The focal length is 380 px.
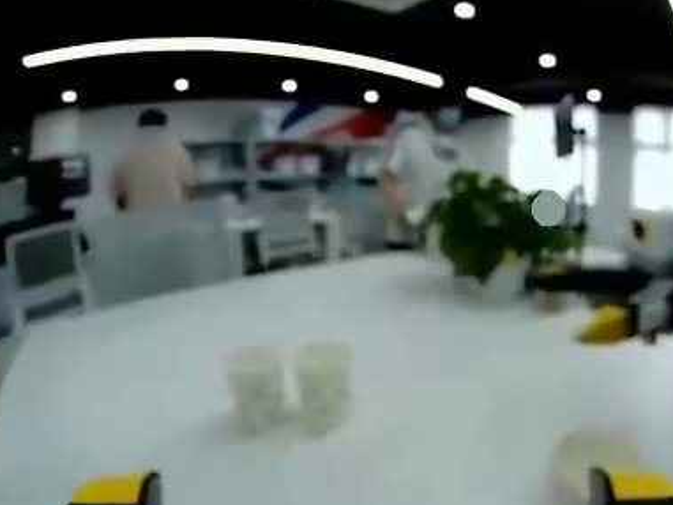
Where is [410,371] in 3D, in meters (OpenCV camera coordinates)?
(0.107, 0.170, 0.515)

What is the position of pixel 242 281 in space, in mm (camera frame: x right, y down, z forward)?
(-286, 84, 1128)

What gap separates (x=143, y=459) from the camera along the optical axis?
1.073 ft

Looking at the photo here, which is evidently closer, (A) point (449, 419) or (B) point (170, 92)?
(A) point (449, 419)

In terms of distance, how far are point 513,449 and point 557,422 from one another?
0.084 m

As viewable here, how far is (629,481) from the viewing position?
0.064 metres

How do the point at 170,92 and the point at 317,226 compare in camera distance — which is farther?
the point at 170,92

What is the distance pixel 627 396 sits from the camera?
37.8 cm

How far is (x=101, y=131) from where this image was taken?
419.1 centimetres

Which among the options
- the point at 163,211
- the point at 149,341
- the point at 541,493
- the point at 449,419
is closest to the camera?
the point at 541,493

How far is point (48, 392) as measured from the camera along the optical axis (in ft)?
1.500

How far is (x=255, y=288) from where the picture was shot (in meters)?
1.030

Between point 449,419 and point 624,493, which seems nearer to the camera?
point 624,493

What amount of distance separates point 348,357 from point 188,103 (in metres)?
5.407

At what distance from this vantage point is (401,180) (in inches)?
68.29

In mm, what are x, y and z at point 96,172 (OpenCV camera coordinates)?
(-3158, -1185, 4181)

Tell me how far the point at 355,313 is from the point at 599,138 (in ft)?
18.396

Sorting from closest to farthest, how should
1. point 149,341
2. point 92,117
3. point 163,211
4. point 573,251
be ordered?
point 149,341 < point 573,251 < point 163,211 < point 92,117

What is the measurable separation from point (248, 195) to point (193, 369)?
198.50 inches

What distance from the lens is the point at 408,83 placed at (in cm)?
648.3

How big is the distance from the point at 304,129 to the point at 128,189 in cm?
412.5

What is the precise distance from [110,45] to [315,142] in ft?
12.309

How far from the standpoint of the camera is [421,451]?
340mm
